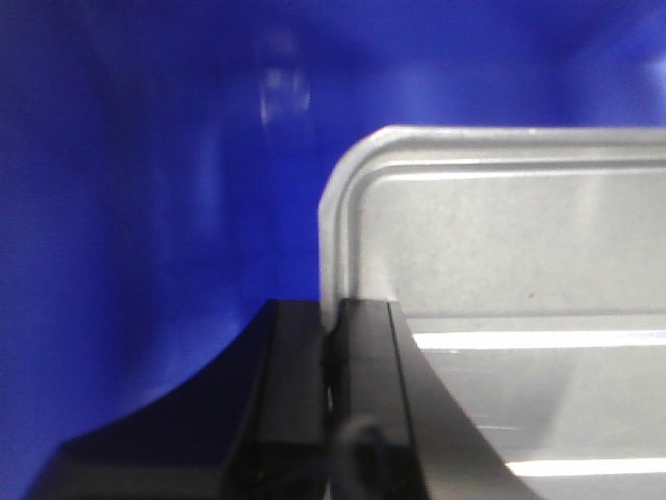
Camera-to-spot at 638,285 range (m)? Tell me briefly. Roughly 0.137 m from the viewpoint.
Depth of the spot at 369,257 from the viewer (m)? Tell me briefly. Roughly 0.127 m from the viewpoint.
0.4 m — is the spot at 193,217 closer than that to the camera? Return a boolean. true
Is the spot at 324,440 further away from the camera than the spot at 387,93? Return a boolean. false
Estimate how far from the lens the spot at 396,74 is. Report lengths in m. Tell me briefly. 0.312 m.
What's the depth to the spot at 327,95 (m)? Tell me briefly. Depth: 0.305 m.
